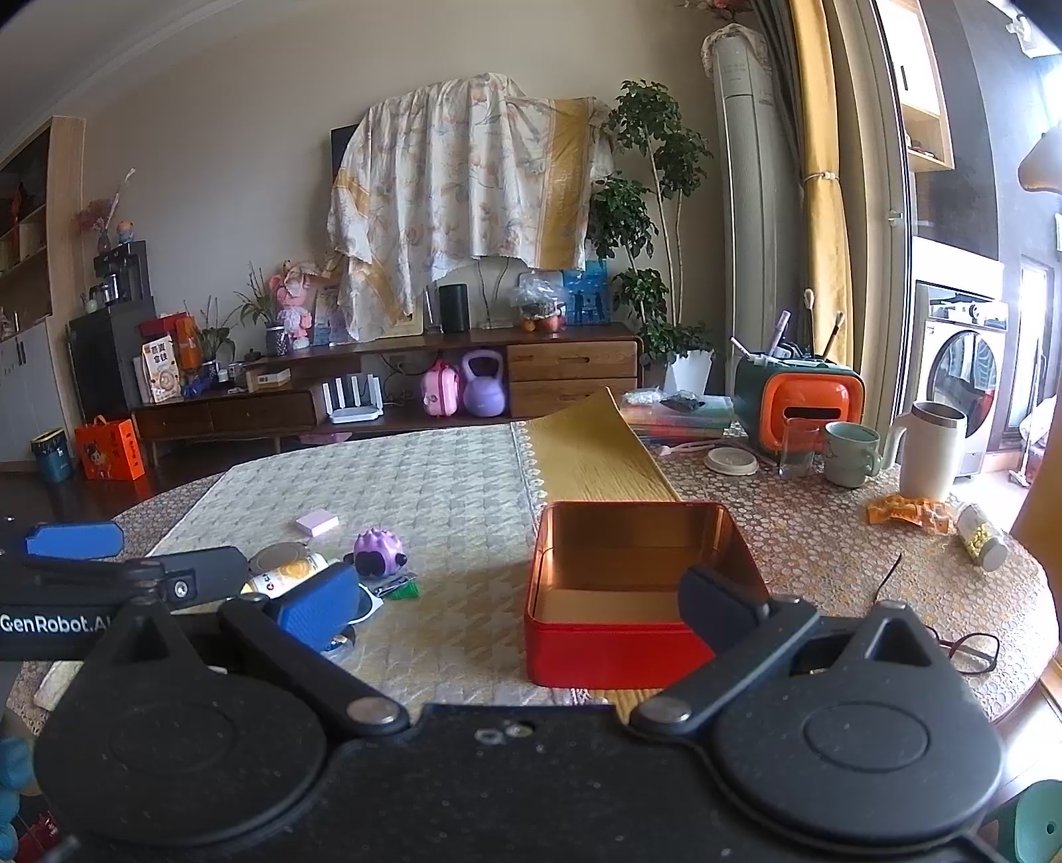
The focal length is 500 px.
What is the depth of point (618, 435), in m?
0.760
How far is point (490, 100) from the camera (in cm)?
168.3
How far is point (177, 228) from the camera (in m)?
1.977
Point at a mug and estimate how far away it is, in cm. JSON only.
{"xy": [849, 451], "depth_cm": 56.6}
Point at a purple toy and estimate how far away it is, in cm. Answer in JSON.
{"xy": [378, 555], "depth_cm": 45.8}
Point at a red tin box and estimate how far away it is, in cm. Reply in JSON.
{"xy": [591, 555], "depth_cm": 48.7}
